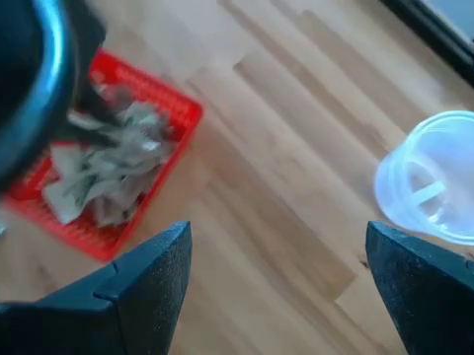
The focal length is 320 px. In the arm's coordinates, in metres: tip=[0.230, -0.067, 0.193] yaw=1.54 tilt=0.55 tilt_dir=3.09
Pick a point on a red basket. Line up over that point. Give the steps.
Red basket: pixel (97, 241)
Going straight down, the gripper lands at: (263, 237)
Error right in the picture ≈ -0.144 m
Error up in the picture ≈ -0.004 m
Picture right, in the arm's axes = (cos(yaw), sin(yaw)) = (cos(1.54), sin(1.54)) = (0.031, 1.000)
Picture up, in the arm's axes = (-sin(yaw), cos(yaw)) = (-1.000, 0.031)
Move = error right · picture right + error up · picture up = -0.144 · (0.031, 1.000) + (-0.004) · (-1.000, 0.031) = (0.000, -0.144) m
Target = tip + move = (0.230, -0.067) + (0.000, -0.144) = (0.230, -0.211) m
Distance to move = √(0.000² + (-0.144)²) = 0.144 m
Lined up before moving (within 0.02 m)? 0.144 ≥ 0.02, so no
